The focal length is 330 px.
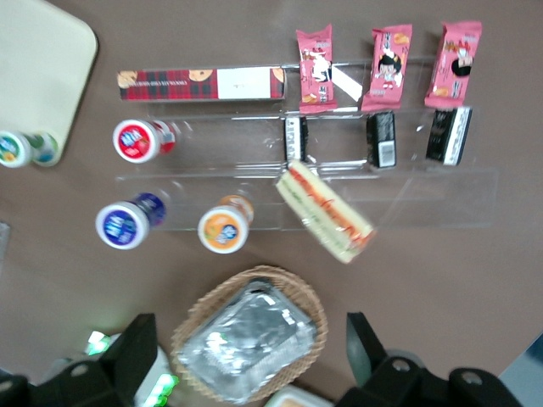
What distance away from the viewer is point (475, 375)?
88 mm

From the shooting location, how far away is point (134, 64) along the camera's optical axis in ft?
1.838

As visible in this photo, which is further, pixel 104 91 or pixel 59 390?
pixel 104 91

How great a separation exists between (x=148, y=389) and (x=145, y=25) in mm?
654

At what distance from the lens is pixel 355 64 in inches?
21.19

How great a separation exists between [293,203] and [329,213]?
0.175 ft

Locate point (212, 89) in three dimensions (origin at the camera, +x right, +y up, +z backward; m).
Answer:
(-0.088, 0.161, -0.458)

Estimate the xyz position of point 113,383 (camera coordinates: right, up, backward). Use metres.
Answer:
(-0.052, -0.058, -0.105)

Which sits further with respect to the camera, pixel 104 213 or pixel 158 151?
pixel 158 151

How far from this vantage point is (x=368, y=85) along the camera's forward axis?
0.545 m

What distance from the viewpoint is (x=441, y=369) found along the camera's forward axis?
66.3 centimetres

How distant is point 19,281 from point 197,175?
1.478 feet

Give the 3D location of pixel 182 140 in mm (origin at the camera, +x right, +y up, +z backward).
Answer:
(-165, 114, -585)

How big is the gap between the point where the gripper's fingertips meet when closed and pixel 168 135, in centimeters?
38.6

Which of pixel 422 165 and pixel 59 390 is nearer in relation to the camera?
pixel 59 390

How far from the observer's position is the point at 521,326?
2.071 feet

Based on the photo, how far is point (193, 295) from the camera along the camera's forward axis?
2.158ft

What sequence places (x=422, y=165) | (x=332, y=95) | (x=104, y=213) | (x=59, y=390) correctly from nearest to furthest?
(x=59, y=390) → (x=104, y=213) → (x=332, y=95) → (x=422, y=165)

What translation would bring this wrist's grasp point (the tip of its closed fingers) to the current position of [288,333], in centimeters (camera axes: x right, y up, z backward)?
(3.5, -18.3, -43.7)

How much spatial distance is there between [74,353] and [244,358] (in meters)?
0.395

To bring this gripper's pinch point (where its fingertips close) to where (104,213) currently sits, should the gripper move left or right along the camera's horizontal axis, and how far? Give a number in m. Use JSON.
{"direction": "left", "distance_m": 0.191}

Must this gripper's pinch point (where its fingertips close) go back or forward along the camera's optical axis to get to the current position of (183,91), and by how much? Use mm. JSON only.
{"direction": "forward", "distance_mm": 306}

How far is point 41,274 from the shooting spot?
66.8 cm

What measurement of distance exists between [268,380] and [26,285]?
537 mm

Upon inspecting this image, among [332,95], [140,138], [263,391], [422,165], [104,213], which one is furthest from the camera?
[263,391]

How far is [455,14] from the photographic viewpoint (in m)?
0.514
